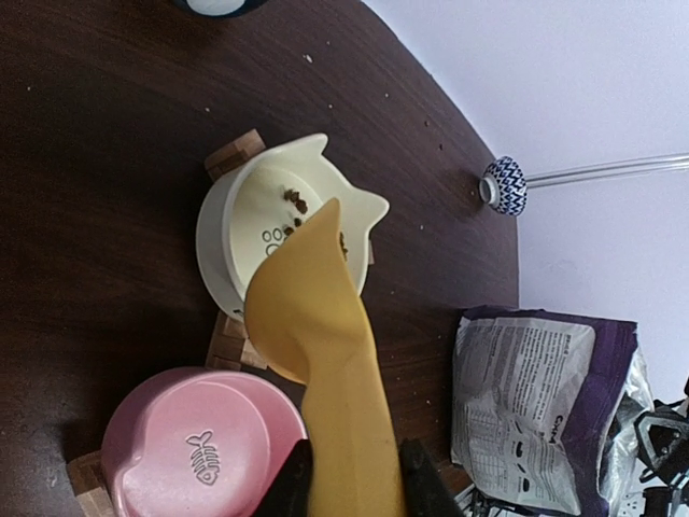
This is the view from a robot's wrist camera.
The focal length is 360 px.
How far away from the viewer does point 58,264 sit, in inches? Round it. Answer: 6 inches
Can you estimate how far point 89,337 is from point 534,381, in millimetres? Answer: 383 millimetres
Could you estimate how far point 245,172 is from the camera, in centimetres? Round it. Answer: 20 centimetres
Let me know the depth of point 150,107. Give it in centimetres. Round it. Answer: 20 centimetres
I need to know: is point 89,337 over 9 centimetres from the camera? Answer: yes
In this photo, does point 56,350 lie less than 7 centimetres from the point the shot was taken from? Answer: no
